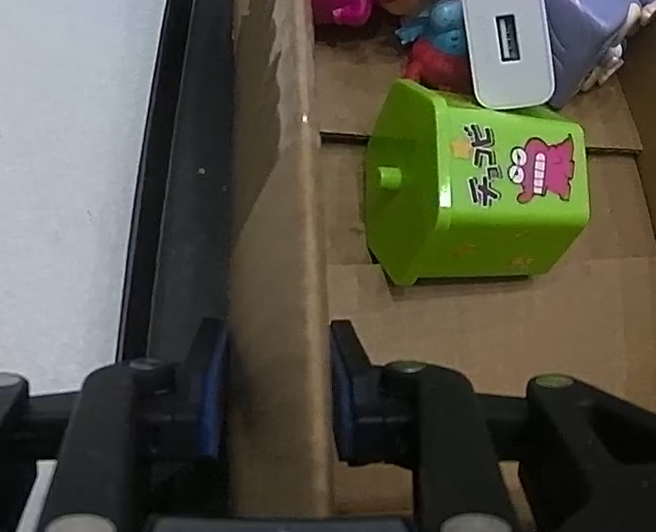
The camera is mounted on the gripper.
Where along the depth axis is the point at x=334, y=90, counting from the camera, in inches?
8.1 inches

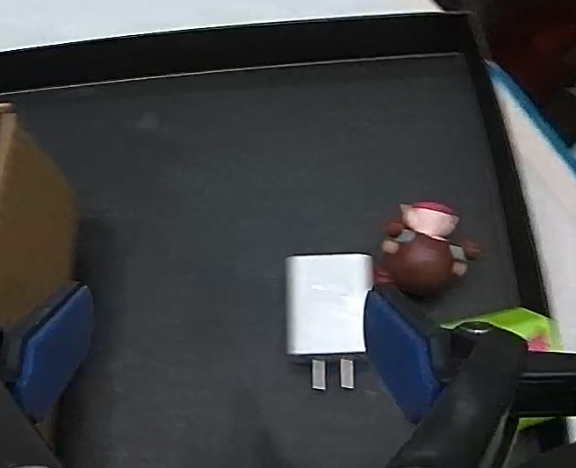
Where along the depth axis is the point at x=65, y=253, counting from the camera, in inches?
11.0 inches

